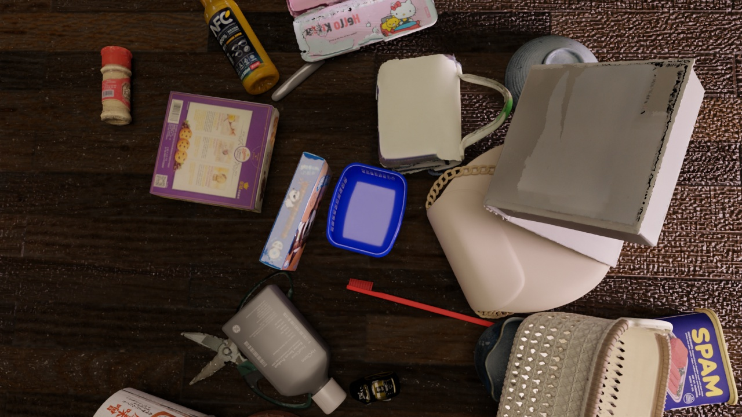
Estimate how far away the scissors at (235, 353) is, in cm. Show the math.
Edges: (279, 270), (280, 406)
True size parallel to the image plane ≈ 18.6 cm
Size in the image = √((280 - 279)² + (406 - 270)²) = 136 px
Focal length ≈ 530 px
Distance = focal length × true size / size in the image = 530 × 18.6 / 136 = 72.5 cm
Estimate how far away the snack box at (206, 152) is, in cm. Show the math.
Edges: (159, 141), (271, 160)
True size parallel to the image plane ≈ 15.3 cm
Size in the image = √((271 - 159)² + (160 - 141)²) = 114 px
Distance = focal length × true size / size in the image = 530 × 15.3 / 114 = 71.1 cm
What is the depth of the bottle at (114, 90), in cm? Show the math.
Edges: (116, 46), (115, 125)
True size parallel to the image plane ≈ 11.5 cm
Size in the image = √((116 - 115)² + (125 - 46)²) = 79 px
Distance = focal length × true size / size in the image = 530 × 11.5 / 79 = 77.2 cm
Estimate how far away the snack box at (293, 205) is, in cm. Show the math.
Edges: (320, 157), (275, 268)
True size parallel to the image plane ≈ 16.0 cm
Size in the image = √((320 - 275)² + (268 - 157)²) = 120 px
Distance = focal length × true size / size in the image = 530 × 16.0 / 120 = 70.7 cm
